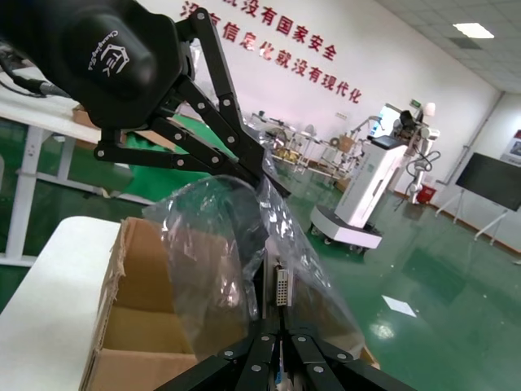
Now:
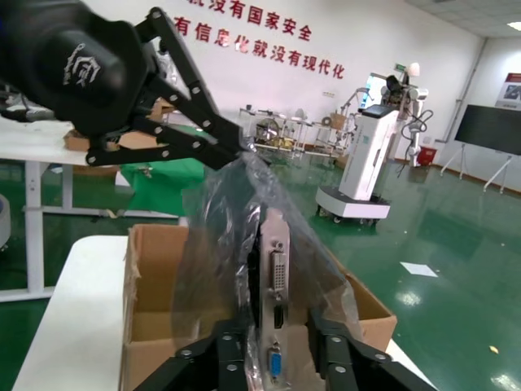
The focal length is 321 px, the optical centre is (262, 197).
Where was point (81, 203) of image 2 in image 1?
[77, 176]
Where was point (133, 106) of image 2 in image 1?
[156, 106]
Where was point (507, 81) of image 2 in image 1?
[516, 137]
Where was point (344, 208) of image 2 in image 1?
[337, 231]
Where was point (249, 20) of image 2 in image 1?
[278, 29]
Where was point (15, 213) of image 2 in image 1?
[9, 173]
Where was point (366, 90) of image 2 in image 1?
[379, 118]
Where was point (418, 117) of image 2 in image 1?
[425, 156]
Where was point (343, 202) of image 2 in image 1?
[337, 225]
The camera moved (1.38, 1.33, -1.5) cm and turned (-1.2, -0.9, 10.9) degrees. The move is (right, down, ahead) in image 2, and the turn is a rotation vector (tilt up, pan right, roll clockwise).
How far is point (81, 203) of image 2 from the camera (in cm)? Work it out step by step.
In image 1: (77, 176)
Lens distortion: small
Corrected for the turn = (77, 176) rotated by (1.2, 0.9, -10.9) degrees = (82, 204)
Shift in x = 82 - 81 = 1 px, too small to triangulate
Estimated depth ≈ 248.6 cm
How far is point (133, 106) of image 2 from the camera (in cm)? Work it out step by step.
In image 1: (156, 106)
Lens distortion: small
Corrected for the turn = (156, 106) rotated by (1.2, 0.9, -10.9) degrees = (145, 121)
Shift in y = 121 - 106 = 15 px
Pixels from centre = 121 - 197 = -76 px
Depth = (focal length × move down - pixels from centre × move ahead) / shift = (321 × 1.33 - (-76) × (-1.5)) / 15 = (426.93 - 114) / 15 = 312.93 / 15 = 20.9 cm
